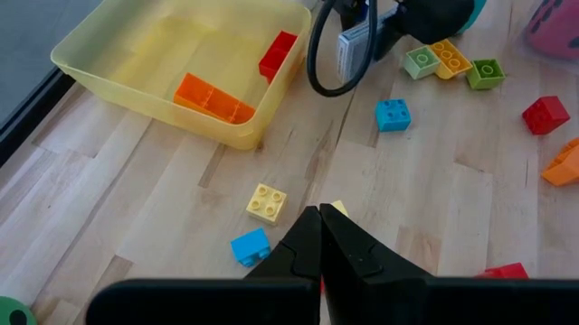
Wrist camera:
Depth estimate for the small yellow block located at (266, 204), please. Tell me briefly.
29.4 centimeters from the camera.
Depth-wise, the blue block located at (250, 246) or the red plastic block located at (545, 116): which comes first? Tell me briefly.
That would be the blue block.
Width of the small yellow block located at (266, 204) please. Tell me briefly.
Something like 3.3 centimeters.
